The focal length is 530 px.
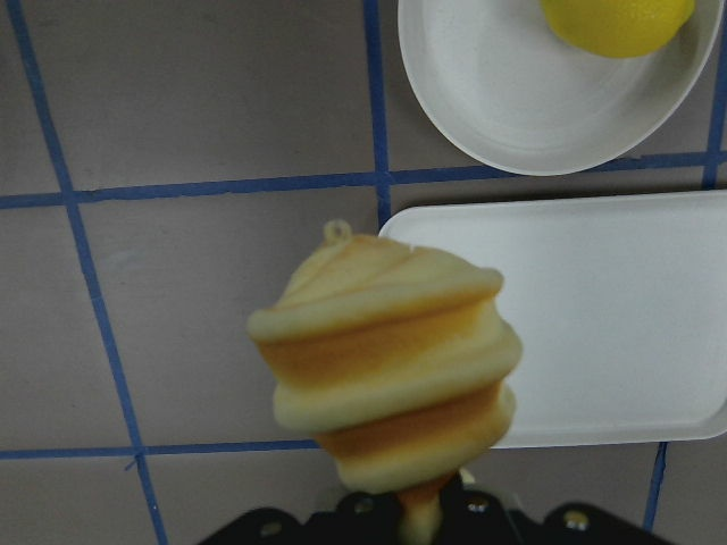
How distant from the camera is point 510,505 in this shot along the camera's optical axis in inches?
4.58

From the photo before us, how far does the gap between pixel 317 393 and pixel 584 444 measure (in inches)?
17.08

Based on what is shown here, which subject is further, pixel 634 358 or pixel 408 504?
pixel 634 358

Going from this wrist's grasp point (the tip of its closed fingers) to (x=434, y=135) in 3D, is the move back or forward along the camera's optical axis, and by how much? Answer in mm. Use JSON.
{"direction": "forward", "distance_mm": 218}

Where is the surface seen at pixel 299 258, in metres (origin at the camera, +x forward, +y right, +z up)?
(0.414, -0.056, 0.008)

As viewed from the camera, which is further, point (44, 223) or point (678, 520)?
point (678, 520)

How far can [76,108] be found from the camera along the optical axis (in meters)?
0.375

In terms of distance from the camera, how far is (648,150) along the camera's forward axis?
0.378 m

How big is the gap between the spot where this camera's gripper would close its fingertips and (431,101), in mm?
257

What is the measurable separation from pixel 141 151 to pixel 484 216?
0.259m

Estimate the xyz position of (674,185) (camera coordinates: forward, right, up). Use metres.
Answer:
(0.387, 0.224, 0.062)

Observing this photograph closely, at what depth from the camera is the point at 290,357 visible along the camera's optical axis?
10.9 cm

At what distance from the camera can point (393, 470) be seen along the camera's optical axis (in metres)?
0.112

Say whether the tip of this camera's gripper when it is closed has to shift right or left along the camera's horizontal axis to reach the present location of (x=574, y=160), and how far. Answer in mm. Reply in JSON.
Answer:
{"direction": "right", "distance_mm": 129}

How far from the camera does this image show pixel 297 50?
1.175 ft

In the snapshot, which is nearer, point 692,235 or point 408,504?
point 408,504

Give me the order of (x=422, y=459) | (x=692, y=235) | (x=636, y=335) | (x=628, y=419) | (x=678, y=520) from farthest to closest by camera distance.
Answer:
(x=678, y=520) → (x=628, y=419) → (x=636, y=335) → (x=692, y=235) → (x=422, y=459)

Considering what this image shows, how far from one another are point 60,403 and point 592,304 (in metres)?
0.468

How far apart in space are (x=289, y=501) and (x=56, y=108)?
39.4cm

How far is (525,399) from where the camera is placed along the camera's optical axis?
456mm

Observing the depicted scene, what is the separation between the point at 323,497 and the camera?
0.123 meters

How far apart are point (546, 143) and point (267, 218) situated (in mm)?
212

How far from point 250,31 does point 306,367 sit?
1.023 ft

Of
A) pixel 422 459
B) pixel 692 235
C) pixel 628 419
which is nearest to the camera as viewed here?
pixel 422 459

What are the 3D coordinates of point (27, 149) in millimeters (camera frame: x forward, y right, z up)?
(386, -253, 89)

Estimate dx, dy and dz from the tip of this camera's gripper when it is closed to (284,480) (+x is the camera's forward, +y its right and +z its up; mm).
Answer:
(338, -92, -141)

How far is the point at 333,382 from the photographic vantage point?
109mm
